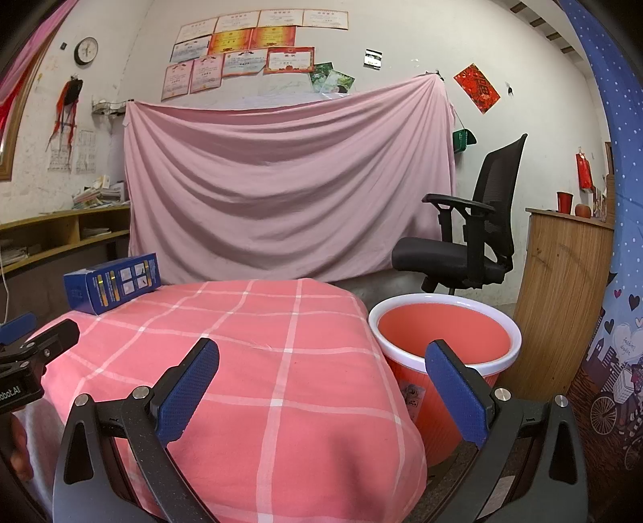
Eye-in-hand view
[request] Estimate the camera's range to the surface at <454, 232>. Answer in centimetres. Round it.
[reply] approximately 129cm
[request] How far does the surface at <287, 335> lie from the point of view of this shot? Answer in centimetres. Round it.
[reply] approximately 30cm
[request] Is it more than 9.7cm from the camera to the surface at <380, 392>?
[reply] yes
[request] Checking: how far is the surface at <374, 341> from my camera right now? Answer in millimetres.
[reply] approximately 310mm
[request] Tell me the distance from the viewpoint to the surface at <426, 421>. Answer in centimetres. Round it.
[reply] approximately 29cm
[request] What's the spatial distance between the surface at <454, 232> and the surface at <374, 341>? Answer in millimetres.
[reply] approximately 1250mm
